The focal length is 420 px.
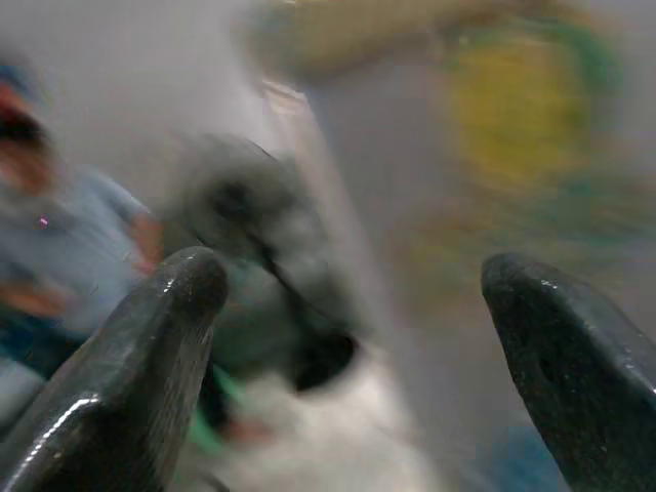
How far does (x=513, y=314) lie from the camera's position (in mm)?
85

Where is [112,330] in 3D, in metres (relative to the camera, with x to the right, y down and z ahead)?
(-0.034, 0.014, 0.065)

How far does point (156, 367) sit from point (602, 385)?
6.7 cm

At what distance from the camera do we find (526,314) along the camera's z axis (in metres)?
0.081

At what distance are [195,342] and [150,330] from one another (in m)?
0.017

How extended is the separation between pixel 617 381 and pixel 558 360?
0.49 inches

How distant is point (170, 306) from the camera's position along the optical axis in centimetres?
7.1

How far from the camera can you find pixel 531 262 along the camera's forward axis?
0.083 metres

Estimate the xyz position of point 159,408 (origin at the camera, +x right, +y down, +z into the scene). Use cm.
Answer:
(-2.7, 2.7, 6.5)

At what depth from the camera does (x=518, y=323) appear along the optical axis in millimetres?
84

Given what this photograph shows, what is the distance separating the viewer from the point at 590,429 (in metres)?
0.064

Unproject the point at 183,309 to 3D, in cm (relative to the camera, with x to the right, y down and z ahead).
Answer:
(-2.6, 1.2, 7.5)

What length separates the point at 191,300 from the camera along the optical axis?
3.09 inches

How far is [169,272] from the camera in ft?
0.264

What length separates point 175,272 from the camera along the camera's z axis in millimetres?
80
